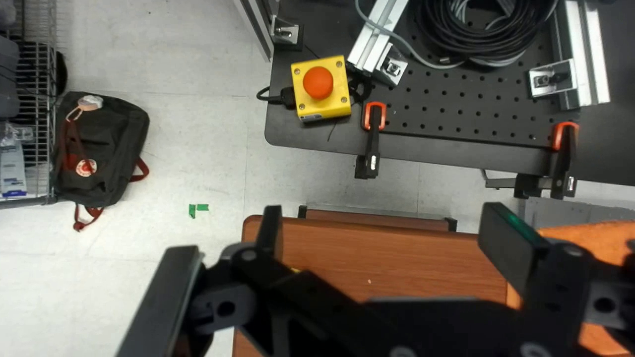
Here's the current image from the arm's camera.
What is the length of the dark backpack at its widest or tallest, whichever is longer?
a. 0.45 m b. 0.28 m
a.

